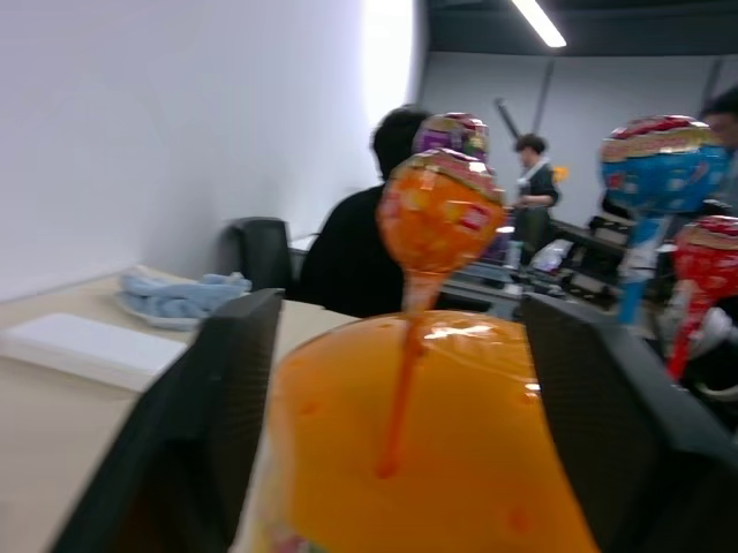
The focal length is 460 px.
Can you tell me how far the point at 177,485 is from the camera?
6.4 centimetres

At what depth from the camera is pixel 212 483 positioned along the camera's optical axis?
6.8 cm

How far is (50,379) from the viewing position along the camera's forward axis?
436mm

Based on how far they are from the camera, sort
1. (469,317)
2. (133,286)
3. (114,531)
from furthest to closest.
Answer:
(133,286)
(469,317)
(114,531)

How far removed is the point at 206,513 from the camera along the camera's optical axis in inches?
2.78

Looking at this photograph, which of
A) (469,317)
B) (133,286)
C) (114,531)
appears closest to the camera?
(114,531)

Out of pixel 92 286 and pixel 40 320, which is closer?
pixel 40 320

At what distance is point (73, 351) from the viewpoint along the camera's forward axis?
1.537 ft

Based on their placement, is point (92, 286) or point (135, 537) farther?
point (92, 286)

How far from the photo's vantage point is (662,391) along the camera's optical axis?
0.068 metres

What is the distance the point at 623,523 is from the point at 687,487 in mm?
11

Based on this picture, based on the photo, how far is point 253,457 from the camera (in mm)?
86

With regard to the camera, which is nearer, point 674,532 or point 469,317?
point 674,532

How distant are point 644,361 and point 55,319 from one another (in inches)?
22.88

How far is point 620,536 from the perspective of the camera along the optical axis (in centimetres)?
6.9

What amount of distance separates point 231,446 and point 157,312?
2.130ft

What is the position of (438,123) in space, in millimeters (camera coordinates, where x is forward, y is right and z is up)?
(153, 24, 52)

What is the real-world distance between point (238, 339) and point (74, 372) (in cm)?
47.3

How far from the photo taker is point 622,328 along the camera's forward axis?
78 mm

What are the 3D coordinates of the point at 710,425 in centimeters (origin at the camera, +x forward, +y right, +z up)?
(6.3, 4.8, -2.1)

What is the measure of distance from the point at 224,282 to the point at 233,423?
2.242ft

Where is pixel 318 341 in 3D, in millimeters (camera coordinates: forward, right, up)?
(133, -15, -19)

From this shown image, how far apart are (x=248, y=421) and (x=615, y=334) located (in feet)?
0.215
